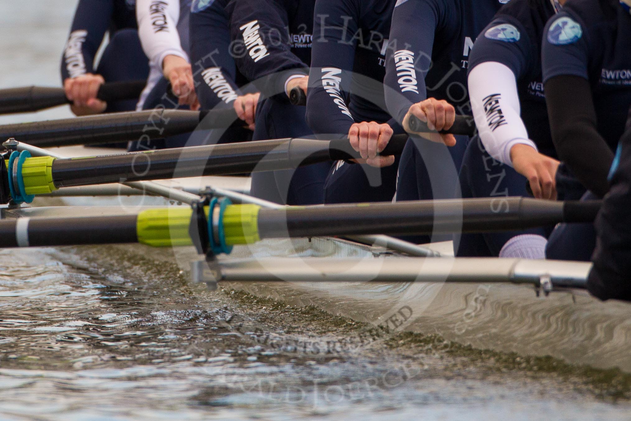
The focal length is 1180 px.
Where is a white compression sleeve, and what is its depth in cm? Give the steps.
Location: (497, 109)
Edges: (486, 62), (510, 165)
Size in pixels = √((510 - 486)² + (165 - 62)²) = 106 px
Real size ≈ 25.1 cm
Distance from the camera = focal length × real size / size in pixels = 1180 × 25.1 / 106 = 279.4 cm
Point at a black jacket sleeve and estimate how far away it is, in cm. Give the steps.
Location: (578, 132)
Edges: (559, 76), (600, 196)
Size in pixels = √((600 - 559)² + (196 - 76)²) = 127 px
Real size ≈ 27.4 cm
Distance from the camera = focal length × real size / size in pixels = 1180 × 27.4 / 127 = 254.6 cm
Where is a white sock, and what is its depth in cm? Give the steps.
Location: (525, 247)
Edges: (500, 250), (547, 243)
Size in pixels = √((547 - 500)² + (250 - 243)²) = 48 px
Real size ≈ 11.4 cm
Distance from the camera = focal length × real size / size in pixels = 1180 × 11.4 / 48 = 280.2 cm
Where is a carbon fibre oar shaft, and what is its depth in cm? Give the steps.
Location: (183, 163)
Edges: (12, 176), (404, 144)
Size in pixels = √((404 - 12)² + (176 - 144)²) = 393 px
Real size ≈ 99.7 cm
Distance from the camera = focal length × real size / size in pixels = 1180 × 99.7 / 393 = 299.4 cm
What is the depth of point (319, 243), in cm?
312.8
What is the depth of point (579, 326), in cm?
239.9
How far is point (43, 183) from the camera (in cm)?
305.4
